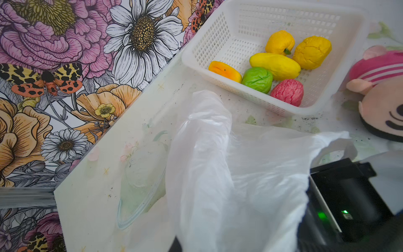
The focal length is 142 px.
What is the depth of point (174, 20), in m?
0.527
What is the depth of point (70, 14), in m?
0.345
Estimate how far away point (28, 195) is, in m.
0.475
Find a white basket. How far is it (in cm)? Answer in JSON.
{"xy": [196, 59], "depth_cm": 43.4}
